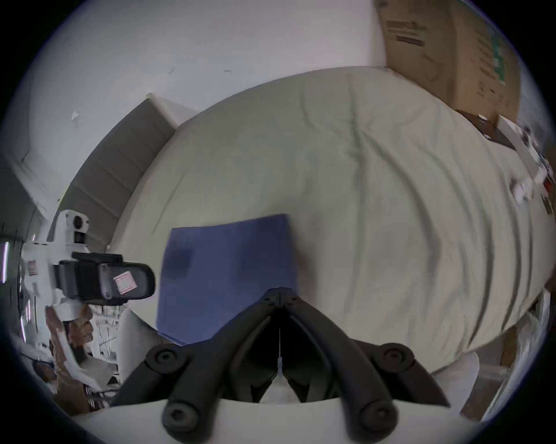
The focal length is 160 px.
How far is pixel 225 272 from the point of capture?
23.1cm

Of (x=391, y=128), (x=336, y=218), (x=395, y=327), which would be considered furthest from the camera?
(x=391, y=128)

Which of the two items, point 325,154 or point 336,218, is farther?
point 325,154

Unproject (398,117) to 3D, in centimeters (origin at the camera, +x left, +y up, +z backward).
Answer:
(-29.4, 25.7, -27.4)

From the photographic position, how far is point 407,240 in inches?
6.59

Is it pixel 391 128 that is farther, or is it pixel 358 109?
pixel 358 109

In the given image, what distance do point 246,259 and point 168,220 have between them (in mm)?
274

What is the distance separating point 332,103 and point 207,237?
0.478 m

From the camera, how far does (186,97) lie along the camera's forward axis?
80.0 cm

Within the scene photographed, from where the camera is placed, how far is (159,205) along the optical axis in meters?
0.426

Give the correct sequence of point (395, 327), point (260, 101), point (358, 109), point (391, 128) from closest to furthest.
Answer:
point (395, 327) → point (391, 128) → point (358, 109) → point (260, 101)

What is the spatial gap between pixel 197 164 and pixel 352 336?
21.59 inches

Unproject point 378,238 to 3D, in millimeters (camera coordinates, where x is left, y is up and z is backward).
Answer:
(-128, -20, -185)

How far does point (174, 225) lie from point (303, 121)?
408mm

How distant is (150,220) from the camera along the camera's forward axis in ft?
1.344

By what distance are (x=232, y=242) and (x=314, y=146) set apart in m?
0.241

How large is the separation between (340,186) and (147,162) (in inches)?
42.65

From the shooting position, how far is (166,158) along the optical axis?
2.117ft

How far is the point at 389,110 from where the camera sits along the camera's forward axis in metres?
0.296

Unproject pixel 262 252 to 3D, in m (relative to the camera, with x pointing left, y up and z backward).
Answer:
(0.022, -0.043, -0.230)

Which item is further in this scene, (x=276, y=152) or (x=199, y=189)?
(x=199, y=189)

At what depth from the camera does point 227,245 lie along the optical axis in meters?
0.256

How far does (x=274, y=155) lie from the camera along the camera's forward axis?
0.331m
